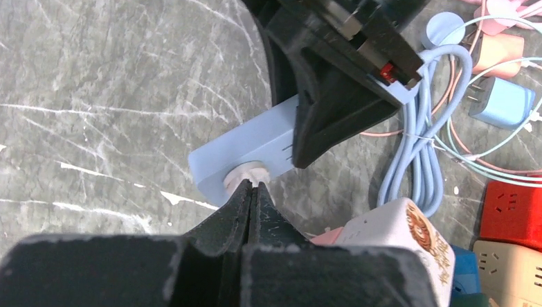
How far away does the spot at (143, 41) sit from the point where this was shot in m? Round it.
About 0.32 m.
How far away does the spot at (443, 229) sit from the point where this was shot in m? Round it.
About 0.31 m.
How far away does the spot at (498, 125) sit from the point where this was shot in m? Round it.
About 0.31 m.
